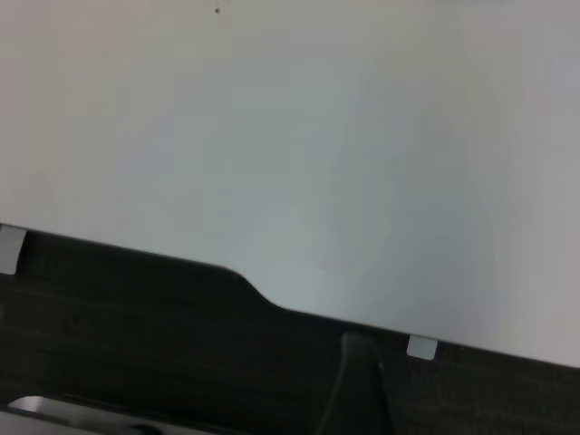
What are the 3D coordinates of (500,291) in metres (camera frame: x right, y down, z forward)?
(0.182, 0.058, 0.469)

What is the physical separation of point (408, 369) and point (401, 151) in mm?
875

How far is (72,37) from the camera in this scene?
53.3cm

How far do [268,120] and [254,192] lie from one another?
70 millimetres

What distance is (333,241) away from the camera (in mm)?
482

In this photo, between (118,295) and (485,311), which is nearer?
(485,311)

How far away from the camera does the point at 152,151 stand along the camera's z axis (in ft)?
1.66

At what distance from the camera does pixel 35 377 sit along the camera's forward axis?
124.1 centimetres

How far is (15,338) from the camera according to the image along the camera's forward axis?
1.26 m

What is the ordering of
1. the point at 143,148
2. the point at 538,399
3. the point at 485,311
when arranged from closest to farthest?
the point at 485,311 < the point at 143,148 < the point at 538,399

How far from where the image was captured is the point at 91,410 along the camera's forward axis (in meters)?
1.05

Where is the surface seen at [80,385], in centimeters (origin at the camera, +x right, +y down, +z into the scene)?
(-45.4, 36.3, 123.2)

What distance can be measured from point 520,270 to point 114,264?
1012mm

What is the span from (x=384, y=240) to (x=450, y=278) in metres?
0.06

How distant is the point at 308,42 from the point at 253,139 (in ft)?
0.36

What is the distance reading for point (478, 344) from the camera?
46.0cm

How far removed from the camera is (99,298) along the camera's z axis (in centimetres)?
127.3

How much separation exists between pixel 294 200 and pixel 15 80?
0.946 ft

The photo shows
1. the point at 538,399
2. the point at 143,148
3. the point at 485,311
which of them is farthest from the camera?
the point at 538,399

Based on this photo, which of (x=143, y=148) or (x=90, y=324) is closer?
(x=143, y=148)

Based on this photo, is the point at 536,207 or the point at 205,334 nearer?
the point at 536,207

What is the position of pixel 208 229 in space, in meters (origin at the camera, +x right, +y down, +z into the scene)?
(-0.067, 0.007, 0.487)

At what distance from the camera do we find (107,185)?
1.638 ft
